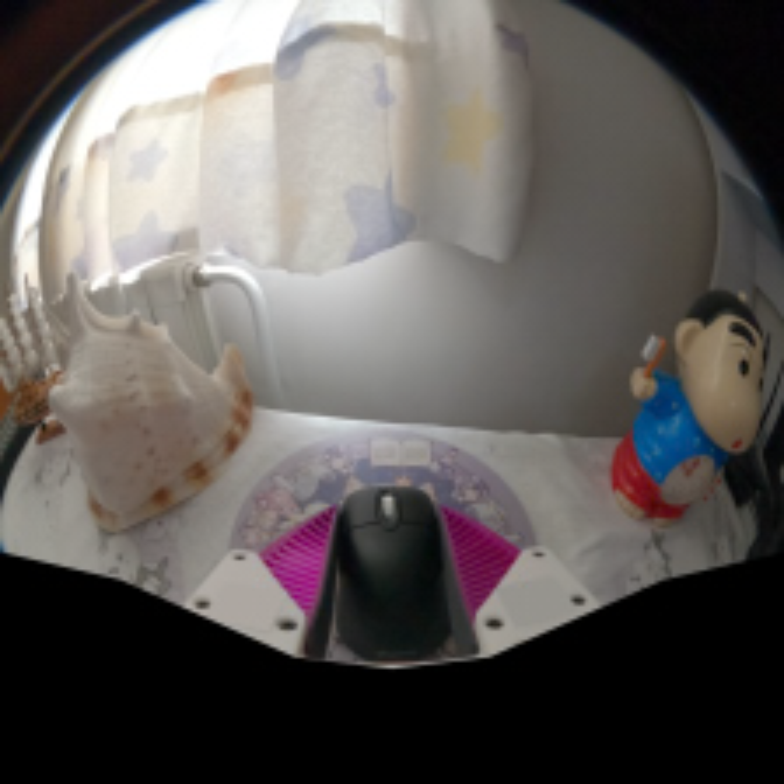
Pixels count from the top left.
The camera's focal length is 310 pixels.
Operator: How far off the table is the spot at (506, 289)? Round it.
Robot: 2 inches
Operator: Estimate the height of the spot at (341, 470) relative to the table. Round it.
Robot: 0 inches
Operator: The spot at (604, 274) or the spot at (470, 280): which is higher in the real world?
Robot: The spot at (604, 274)
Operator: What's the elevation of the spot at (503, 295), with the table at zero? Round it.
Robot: 2 inches
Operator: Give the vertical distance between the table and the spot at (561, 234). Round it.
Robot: 7 inches
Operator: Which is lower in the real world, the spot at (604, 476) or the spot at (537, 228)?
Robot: The spot at (604, 476)
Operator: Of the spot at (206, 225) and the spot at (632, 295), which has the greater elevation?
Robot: The spot at (206, 225)
